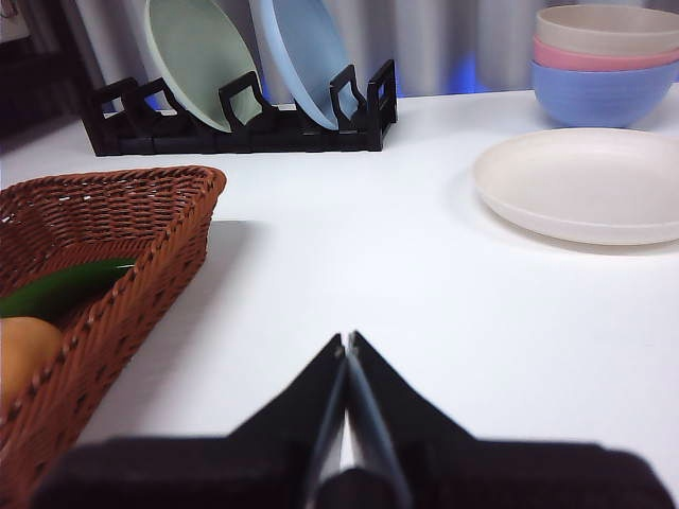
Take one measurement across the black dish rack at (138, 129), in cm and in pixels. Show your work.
Actual span ≈ 41.8 cm
Opposite edges: (85, 126), (395, 104)
Span in the image = √((395 - 85)² + (126 - 104)²) = 311 px
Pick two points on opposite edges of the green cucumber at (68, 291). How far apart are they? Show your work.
Actual span ≈ 2.5 cm
Opposite edges: (58, 271), (75, 305)
Span in the image = √((75 - 58)² + (305 - 271)²) = 38 px
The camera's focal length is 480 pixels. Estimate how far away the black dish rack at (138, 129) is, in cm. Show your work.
Distance from the camera = focal length · actual span / span in the image = 480 · 41.8 / 311 = 64.5 cm
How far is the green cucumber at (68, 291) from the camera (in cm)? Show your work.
Distance from the camera = focal length · actual span / span in the image = 480 · 2.5 / 38 = 31.6 cm
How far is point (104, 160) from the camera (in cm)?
65.4
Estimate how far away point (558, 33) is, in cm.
47.7
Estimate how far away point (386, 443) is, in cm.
7.9
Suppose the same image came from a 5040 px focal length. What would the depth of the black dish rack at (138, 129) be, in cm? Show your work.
Distance from the camera = focal length · actual span / span in the image = 5040 · 41.8 / 311 = 677.4 cm
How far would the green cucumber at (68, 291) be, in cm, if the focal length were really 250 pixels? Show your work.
Distance from the camera = focal length · actual span / span in the image = 250 · 2.5 / 38 = 16.4 cm
